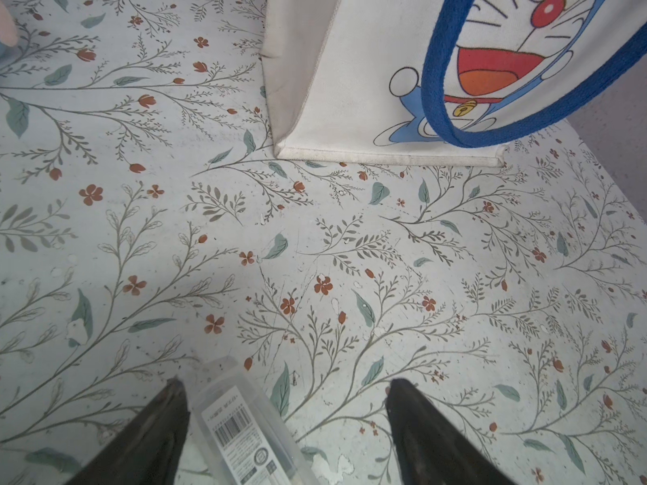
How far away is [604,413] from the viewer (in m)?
0.285

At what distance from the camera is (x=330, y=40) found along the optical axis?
0.609 ft

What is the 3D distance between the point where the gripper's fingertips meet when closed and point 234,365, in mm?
108

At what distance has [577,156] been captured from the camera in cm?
46.9

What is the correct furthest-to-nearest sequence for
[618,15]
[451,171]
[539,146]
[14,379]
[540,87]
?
[539,146] → [451,171] → [540,87] → [618,15] → [14,379]

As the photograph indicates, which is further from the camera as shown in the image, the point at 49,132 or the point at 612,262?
the point at 612,262

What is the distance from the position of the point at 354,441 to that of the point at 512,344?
0.598 feet

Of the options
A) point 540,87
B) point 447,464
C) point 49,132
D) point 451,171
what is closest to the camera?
point 447,464

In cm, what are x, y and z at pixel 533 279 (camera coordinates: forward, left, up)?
(32.5, -22.7, -3.7)

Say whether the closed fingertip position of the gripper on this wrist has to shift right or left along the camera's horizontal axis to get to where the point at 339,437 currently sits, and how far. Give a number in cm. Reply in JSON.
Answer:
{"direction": "right", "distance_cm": 2.0}

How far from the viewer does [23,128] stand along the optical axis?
194mm

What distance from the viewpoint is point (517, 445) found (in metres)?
0.240

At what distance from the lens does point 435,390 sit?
0.764 ft

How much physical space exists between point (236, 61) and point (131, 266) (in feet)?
0.801

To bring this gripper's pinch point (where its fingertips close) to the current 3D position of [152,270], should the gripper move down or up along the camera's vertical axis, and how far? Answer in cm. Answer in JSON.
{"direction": "up", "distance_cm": 3.0}

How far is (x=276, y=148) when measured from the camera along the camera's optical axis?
261 mm

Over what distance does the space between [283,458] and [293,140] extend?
0.769ft

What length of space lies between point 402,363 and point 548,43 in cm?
25.6

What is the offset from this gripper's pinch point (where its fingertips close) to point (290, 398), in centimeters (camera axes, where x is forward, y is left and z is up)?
(9.6, 1.4, -5.4)

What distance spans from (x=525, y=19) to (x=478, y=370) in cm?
25.3

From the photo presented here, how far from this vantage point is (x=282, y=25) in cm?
26.4

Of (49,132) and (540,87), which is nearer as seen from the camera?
(49,132)

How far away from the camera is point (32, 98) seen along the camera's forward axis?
0.675 ft

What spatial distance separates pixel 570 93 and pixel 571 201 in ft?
0.672

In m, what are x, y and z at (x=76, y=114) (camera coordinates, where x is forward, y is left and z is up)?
(0.214, 0.215, 0.105)

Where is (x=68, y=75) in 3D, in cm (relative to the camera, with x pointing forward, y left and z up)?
(22.5, 23.5, 14.5)
